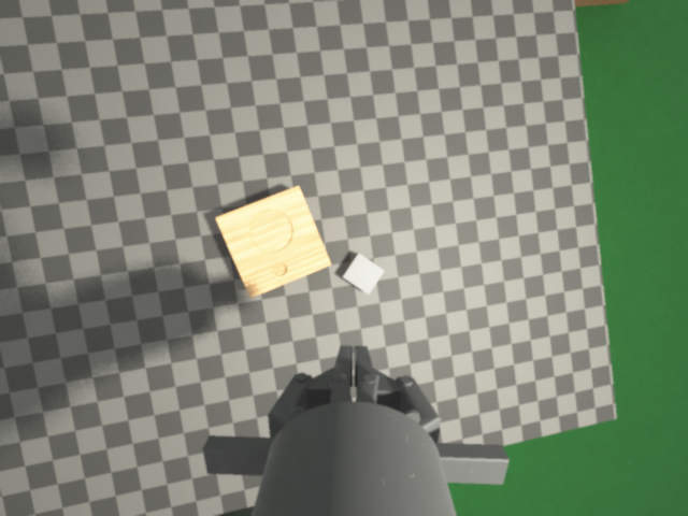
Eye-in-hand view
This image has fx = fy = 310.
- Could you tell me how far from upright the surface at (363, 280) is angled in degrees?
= 90
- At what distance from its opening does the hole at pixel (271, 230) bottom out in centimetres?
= 0.3
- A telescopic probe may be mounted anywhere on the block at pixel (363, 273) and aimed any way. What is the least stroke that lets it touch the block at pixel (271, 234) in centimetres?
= 2.0
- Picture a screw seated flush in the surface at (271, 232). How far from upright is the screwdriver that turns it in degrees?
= 0
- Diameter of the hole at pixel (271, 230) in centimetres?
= 4.2
